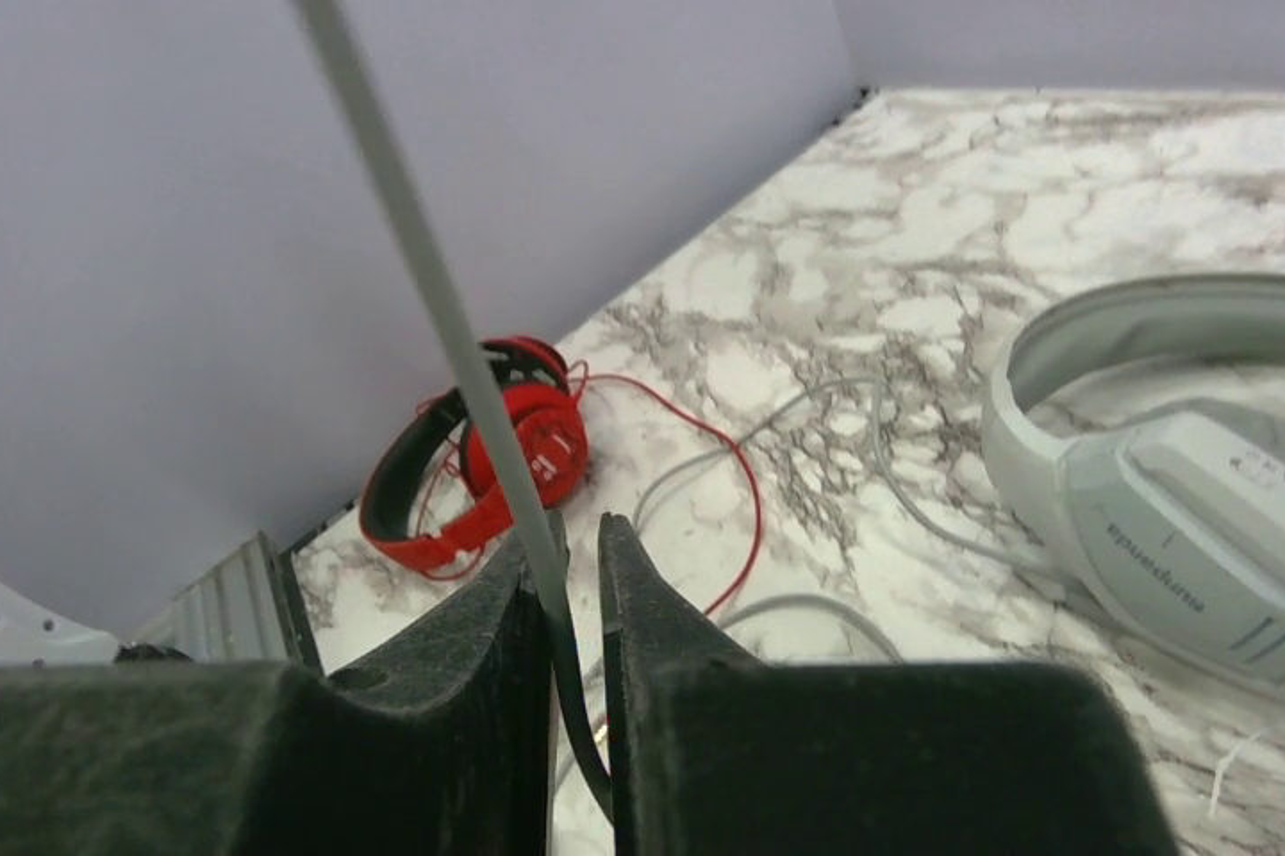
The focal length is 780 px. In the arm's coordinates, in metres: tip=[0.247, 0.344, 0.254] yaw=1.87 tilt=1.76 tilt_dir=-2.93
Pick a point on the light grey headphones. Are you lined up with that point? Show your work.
Light grey headphones: at (1189, 507)
Spot straight below the gripper: below the picture
Offset right in the picture ≈ 0.151 m
Offset up in the picture ≈ 0.078 m
Picture right, in the arm's axes = (cos(yaw), sin(yaw)) = (cos(1.87), sin(1.87)) = (-0.295, 0.956)
Picture up, in the arm's axes = (-sin(yaw), cos(yaw)) = (-0.956, -0.295)
Move = offset right * picture right + offset up * picture up = 0.151 * (-0.295, 0.956) + 0.078 * (-0.956, -0.295) = (-0.119, 0.121) m
New position = tip + move = (0.247, 0.344) + (-0.119, 0.121) = (0.128, 0.465) m
Length of the move = sqrt((-0.119)^2 + 0.121^2) = 0.170 m
Lined up (within 0.02 m)? 0.170 >= 0.02, so no
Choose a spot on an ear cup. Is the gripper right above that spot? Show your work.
Ear cup: at (543, 411)
Spot straight below the gripper: below the picture
Offset right in the picture ≈ -0.113 m
Offset up in the picture ≈ 0.293 m
Picture right, in the arm's axes = (cos(yaw), sin(yaw)) = (cos(1.87), sin(1.87)) = (-0.295, 0.956)
Picture up, in the arm's axes = (-sin(yaw), cos(yaw)) = (-0.956, -0.295)
Move = offset right * picture right + offset up * picture up = -0.113 * (-0.295, 0.956) + 0.293 * (-0.956, -0.295) = (-0.247, -0.194) m
New position = tip + move = (0.247, 0.344) + (-0.247, -0.194) = (0.000, 0.150) m
Length of the move = sqrt((-0.247)^2 + (-0.194)^2) = 0.314 m
Lined up (within 0.02 m)? 0.314 >= 0.02, so no
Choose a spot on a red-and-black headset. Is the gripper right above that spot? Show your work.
Red-and-black headset: at (527, 364)
Spot straight below the gripper: below the picture
Offset right in the picture ≈ -0.133 m
Offset up in the picture ≈ 0.369 m
Picture right, in the arm's axes = (cos(yaw), sin(yaw)) = (cos(1.87), sin(1.87)) = (-0.295, 0.956)
Picture up, in the arm's axes = (-sin(yaw), cos(yaw)) = (-0.956, -0.295)
Move = offset right * picture right + offset up * picture up = -0.133 * (-0.295, 0.956) + 0.369 * (-0.956, -0.295) = (-0.314, -0.236) m
New position = tip + move = (0.247, 0.344) + (-0.314, -0.236) = (-0.067, 0.108) m
Length of the move = sqrt((-0.314)^2 + (-0.236)^2) = 0.393 m
Lined up (within 0.02 m)? 0.393 >= 0.02, so no
